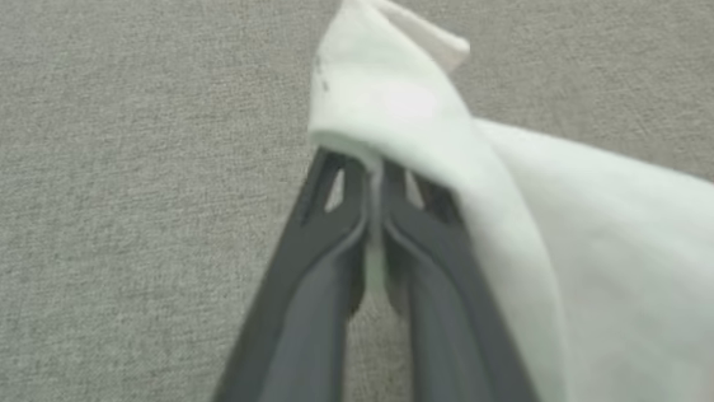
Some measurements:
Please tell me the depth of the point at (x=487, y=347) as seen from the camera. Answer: about 6.8 cm
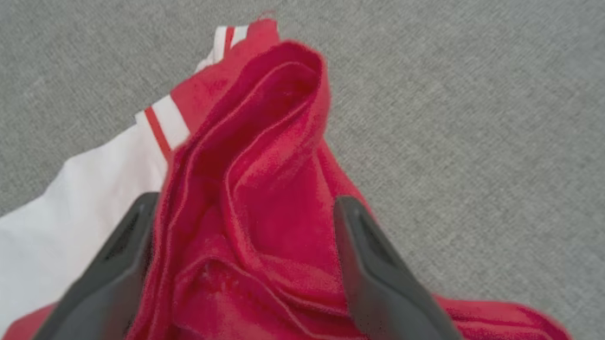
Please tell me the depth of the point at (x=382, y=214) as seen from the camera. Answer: about 16.1 cm
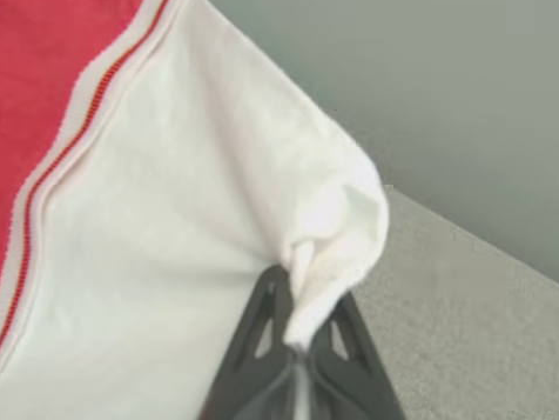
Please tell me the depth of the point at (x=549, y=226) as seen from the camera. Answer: about 56.0 cm
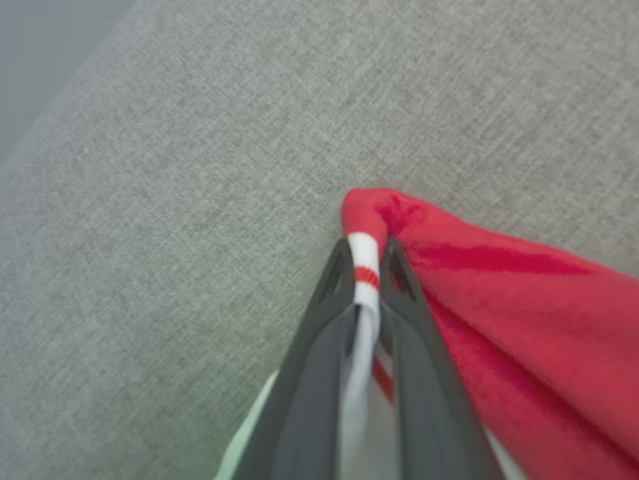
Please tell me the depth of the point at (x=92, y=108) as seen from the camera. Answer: about 13.3 cm
